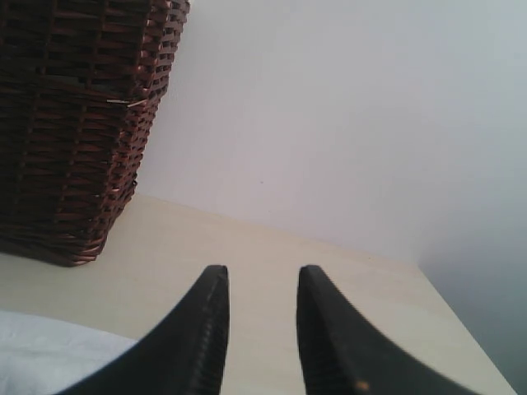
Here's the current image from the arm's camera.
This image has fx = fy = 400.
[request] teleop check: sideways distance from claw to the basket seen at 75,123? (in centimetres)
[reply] 18 left
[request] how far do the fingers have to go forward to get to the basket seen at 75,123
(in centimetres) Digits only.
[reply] 30
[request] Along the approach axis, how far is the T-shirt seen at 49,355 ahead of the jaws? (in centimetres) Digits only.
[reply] 17
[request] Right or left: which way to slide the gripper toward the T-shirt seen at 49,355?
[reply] left
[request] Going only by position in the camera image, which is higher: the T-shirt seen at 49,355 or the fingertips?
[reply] the fingertips
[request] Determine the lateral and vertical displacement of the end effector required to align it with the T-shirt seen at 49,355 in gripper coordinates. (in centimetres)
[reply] 17 left, 18 down
